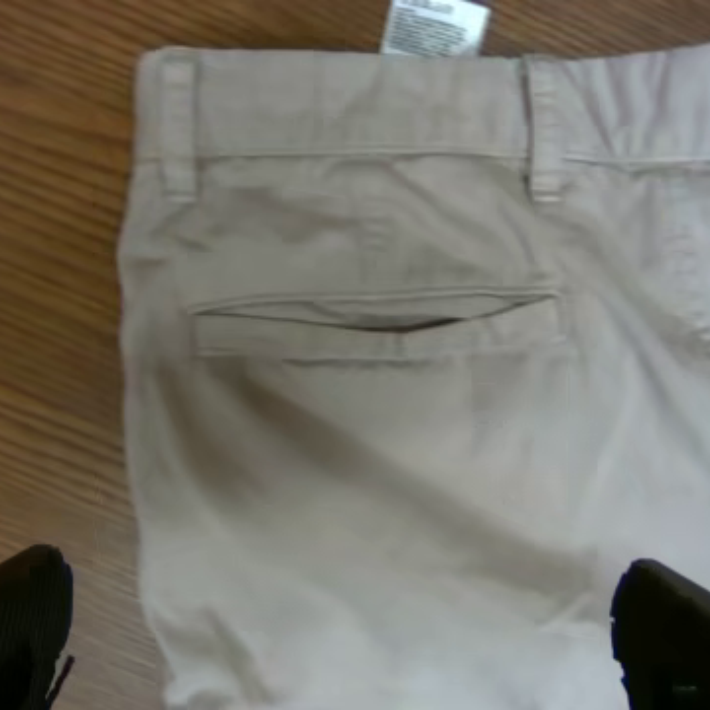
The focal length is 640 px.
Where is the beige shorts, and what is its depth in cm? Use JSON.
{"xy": [549, 318], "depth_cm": 26.6}
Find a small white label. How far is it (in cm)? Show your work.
Position in the image: (434, 28)
Edges: (387, 28), (484, 28)
Size in pixels = 484 - 387 = 97 px
Physical size ~ 3.7 cm
Distance = focal length * physical size / size in pixels = 640 * 3.7 / 97 = 24.4 cm
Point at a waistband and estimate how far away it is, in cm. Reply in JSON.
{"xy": [707, 101], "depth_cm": 25.1}
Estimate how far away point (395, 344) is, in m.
0.27
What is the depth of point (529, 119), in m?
0.25
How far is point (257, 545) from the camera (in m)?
0.28
